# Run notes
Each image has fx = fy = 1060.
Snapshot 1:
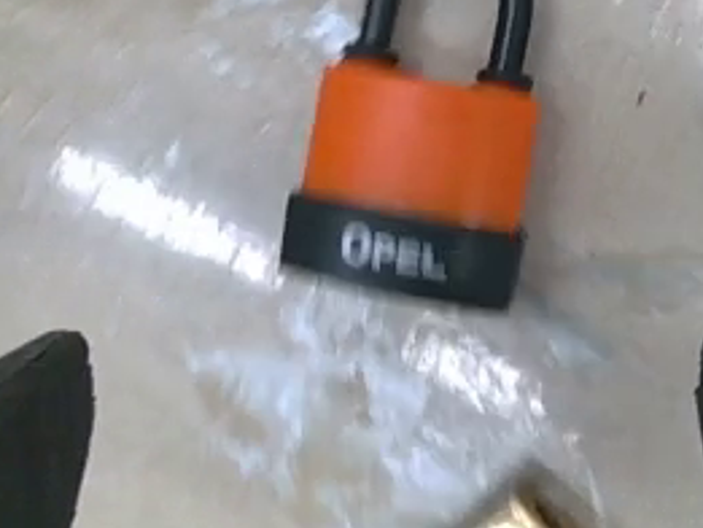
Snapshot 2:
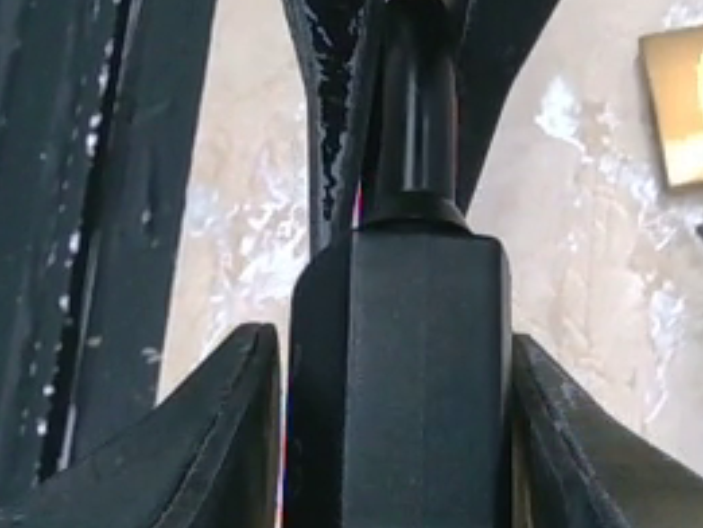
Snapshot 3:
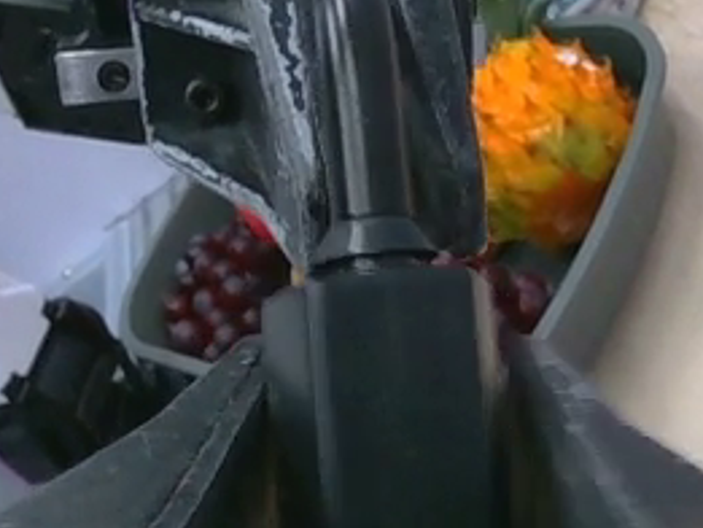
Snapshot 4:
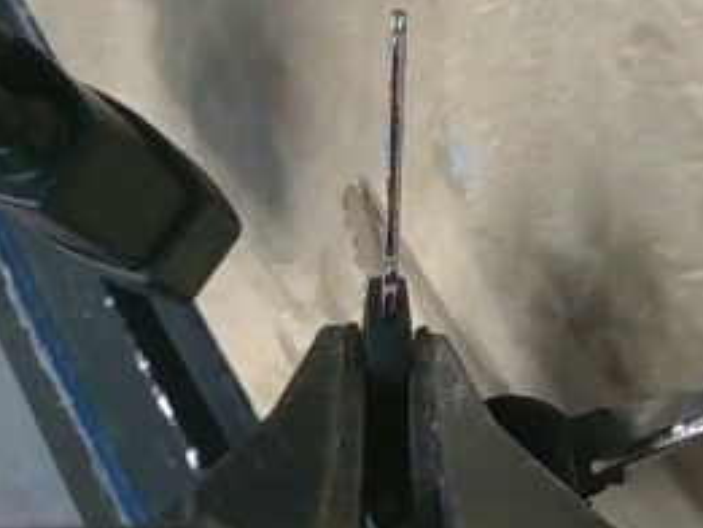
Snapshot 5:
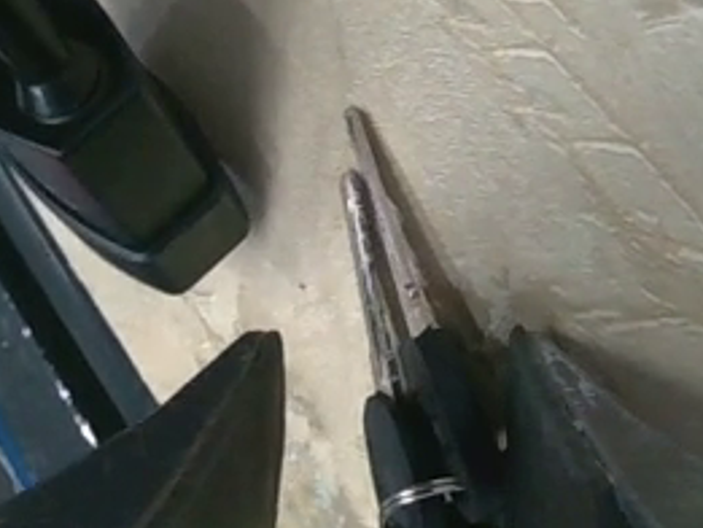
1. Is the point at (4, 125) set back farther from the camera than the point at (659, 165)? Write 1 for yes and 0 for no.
1
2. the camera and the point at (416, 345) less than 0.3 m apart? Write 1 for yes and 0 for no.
1
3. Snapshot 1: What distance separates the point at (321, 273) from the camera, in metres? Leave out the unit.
0.20
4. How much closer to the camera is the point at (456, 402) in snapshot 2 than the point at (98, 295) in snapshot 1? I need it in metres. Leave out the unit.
0.14
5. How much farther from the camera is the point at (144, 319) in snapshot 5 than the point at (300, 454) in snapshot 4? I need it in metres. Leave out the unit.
0.15
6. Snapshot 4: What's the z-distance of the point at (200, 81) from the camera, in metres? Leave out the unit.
0.22
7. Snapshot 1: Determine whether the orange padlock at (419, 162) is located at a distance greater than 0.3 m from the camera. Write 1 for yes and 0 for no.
0
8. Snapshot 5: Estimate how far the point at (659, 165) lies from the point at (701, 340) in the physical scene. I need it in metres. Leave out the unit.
0.02
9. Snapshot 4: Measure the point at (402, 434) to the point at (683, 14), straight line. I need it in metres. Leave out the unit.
0.06
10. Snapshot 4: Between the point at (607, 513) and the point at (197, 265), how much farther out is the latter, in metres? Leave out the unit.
0.04
